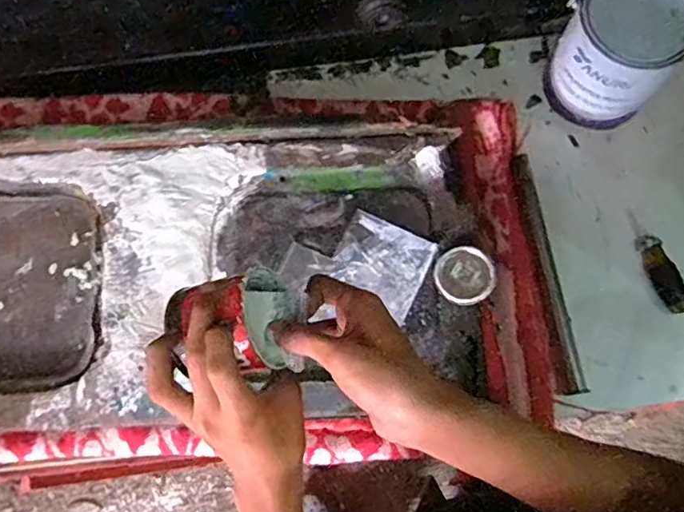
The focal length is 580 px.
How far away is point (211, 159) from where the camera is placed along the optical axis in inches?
29.56

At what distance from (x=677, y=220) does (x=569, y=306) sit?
0.691ft

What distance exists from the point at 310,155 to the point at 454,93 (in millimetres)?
262

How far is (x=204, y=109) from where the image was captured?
83.8 cm

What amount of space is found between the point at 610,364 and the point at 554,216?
0.701 feet

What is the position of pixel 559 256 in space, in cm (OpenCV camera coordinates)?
(29.9, 0.1, 79.9)

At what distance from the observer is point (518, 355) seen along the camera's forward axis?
2.445 ft

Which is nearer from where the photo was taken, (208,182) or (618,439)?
(208,182)

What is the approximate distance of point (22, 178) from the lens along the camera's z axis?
751 mm

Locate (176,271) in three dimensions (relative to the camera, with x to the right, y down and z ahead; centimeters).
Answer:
(-20.9, 2.0, 72.5)

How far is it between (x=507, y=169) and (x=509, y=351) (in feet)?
0.803

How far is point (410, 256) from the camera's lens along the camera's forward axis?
28.47 inches

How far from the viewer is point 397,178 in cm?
74.8

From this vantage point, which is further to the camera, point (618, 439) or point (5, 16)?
point (618, 439)

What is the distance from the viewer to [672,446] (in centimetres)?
134.1

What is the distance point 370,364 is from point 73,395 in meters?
0.483

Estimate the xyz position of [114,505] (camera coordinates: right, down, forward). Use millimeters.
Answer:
(-533, 584, 1317)

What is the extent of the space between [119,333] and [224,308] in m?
0.388

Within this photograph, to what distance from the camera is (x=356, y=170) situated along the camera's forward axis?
75.6 centimetres

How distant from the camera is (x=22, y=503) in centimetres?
131.6

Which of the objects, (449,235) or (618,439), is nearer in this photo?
(449,235)
